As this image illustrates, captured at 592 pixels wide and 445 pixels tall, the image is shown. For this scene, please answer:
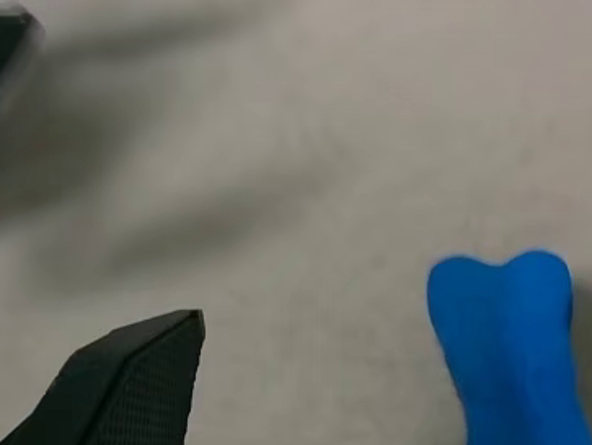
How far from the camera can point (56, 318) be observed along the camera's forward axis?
0.192 m

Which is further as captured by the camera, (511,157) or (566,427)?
(511,157)

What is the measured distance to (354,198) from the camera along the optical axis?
0.193 m

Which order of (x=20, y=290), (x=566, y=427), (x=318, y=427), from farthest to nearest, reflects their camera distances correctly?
1. (x=20, y=290)
2. (x=318, y=427)
3. (x=566, y=427)

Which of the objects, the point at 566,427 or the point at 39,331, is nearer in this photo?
the point at 566,427

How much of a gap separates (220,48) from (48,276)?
0.323ft

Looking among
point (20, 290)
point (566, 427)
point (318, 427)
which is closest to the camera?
point (566, 427)

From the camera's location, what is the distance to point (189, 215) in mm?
202

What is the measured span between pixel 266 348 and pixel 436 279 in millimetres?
52

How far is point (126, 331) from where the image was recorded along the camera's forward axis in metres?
0.089

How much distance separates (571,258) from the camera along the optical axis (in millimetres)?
166

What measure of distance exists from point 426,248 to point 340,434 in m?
0.057

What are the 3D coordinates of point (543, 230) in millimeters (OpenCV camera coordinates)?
(68, 2, 172)

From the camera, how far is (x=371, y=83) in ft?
0.697

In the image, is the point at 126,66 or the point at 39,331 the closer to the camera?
the point at 39,331

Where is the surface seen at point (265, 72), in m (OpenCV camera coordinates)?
(-0.010, -0.051, 0.225)

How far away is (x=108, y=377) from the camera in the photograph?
0.238ft

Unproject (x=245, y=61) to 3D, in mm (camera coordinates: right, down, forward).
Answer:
(-17, -56, 230)

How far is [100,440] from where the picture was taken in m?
0.065

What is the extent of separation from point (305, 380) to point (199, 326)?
0.235 ft

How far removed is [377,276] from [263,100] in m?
0.077

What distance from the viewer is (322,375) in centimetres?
16.6

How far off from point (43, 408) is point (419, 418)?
0.350 ft
